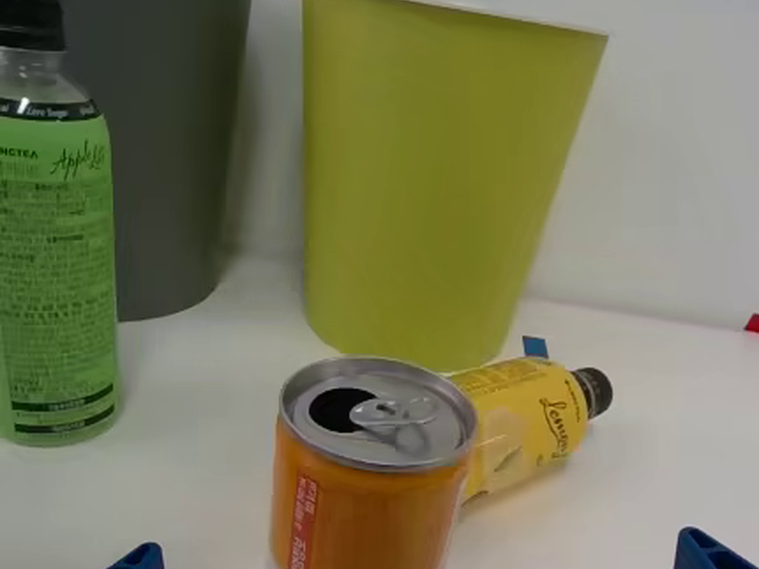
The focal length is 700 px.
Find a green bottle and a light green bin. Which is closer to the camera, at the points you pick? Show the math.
Green bottle: pixel (53, 232), depth ≈ 29.8 cm
Light green bin: pixel (440, 179), depth ≈ 40.6 cm
Compare the depths: 29.8 < 40.6
Closer: green bottle
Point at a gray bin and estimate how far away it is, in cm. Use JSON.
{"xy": [149, 126], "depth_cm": 41.7}
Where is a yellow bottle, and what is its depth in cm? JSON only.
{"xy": [512, 433], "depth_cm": 33.8}
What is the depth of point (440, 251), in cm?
43.4
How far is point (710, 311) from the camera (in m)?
0.644
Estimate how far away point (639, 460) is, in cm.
42.7
